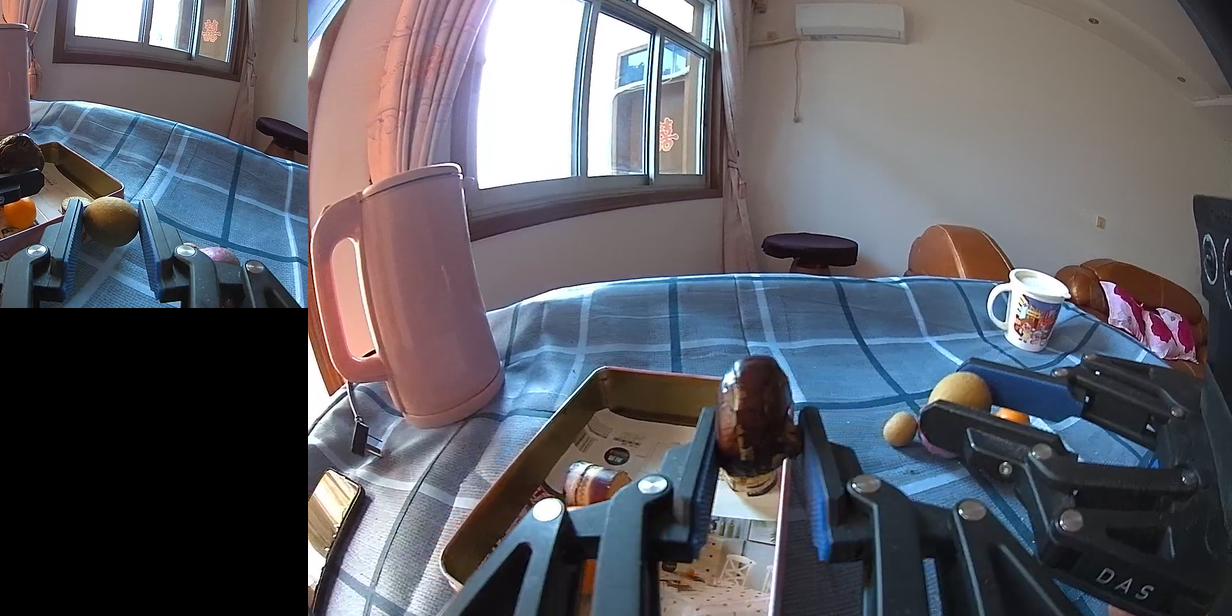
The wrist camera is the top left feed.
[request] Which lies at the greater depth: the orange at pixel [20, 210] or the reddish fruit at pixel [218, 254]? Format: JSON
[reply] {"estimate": "orange"}
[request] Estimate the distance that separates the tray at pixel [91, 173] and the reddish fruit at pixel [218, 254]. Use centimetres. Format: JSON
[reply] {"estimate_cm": 18.7}
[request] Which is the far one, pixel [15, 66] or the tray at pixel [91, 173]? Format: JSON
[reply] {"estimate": "pixel [15, 66]"}
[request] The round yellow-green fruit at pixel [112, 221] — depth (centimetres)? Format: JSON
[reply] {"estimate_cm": 10.8}
